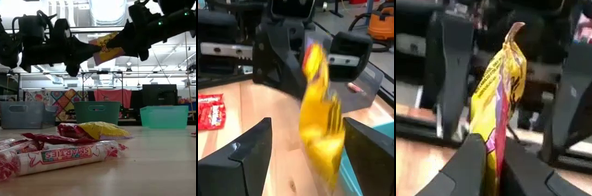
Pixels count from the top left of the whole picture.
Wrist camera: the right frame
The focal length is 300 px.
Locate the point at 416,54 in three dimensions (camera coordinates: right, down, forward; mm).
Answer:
(-53, -30, 201)

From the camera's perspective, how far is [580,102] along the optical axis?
0.505 ft

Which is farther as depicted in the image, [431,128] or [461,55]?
[431,128]

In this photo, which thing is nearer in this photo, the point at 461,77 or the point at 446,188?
the point at 446,188

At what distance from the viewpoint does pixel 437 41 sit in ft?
0.59

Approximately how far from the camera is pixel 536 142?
2.168 feet

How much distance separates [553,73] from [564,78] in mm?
35

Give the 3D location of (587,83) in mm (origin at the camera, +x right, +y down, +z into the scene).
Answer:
(48, -8, 163)

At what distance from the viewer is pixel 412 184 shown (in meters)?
0.43

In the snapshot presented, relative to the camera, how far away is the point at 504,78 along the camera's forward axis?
100 millimetres

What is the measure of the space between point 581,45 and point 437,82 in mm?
89

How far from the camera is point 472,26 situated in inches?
6.88

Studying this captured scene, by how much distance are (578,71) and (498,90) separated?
85 millimetres

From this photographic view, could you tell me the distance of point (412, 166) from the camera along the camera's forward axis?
47.7 cm

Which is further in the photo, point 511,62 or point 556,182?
point 511,62

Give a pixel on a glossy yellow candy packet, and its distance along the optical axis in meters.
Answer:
[497, 110], 0.094 meters

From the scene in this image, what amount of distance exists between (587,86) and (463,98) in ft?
0.21

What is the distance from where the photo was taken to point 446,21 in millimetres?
174
